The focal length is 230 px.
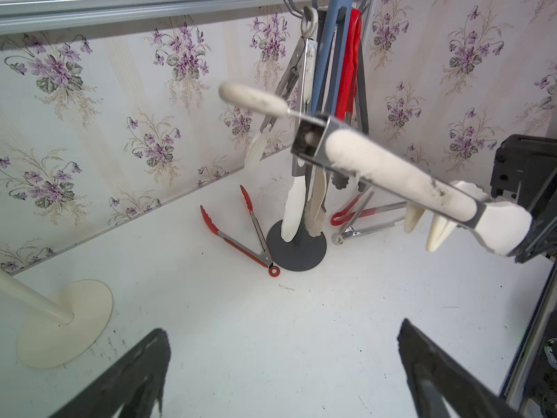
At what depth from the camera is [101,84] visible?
1.440 ft

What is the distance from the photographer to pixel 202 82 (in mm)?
550

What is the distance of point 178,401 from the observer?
1.183 feet

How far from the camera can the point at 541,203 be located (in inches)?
6.68

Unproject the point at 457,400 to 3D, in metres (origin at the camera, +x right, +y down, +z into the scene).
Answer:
(0.049, 0.049, 0.063)

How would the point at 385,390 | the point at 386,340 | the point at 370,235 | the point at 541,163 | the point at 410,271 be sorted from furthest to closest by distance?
1. the point at 370,235
2. the point at 410,271
3. the point at 386,340
4. the point at 385,390
5. the point at 541,163

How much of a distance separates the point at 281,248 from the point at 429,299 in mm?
317

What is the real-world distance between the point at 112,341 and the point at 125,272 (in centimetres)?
12.4

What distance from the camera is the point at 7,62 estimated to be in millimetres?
356

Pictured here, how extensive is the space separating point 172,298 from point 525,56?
2.917 ft

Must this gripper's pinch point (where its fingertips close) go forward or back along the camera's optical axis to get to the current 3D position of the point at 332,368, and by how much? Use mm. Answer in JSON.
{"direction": "forward", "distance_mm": 294}

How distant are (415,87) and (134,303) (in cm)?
88.9

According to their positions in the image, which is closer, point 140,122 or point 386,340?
point 386,340

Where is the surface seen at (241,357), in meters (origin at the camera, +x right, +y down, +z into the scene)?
(-0.061, 0.233, 0.399)

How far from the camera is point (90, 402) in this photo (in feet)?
0.207

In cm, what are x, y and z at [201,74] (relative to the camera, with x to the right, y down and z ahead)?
(-17.6, -29.0, 54.0)

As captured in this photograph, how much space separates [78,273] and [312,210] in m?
0.488

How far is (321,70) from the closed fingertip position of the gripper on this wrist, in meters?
0.243

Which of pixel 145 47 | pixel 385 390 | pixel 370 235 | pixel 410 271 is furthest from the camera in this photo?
pixel 370 235

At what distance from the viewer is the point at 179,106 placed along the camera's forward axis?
546 mm

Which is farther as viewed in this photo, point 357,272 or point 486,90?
point 486,90

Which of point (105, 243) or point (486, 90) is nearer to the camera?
point (105, 243)

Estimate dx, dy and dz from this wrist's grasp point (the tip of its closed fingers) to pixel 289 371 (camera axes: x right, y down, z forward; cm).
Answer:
(1.6, 20.0, 29.0)

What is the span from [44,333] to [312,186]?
1.670 ft

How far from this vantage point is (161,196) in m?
0.630

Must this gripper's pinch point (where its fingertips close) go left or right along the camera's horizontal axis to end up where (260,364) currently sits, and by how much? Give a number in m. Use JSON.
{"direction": "left", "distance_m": 0.032}

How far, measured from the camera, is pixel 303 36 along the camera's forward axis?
0.234 metres
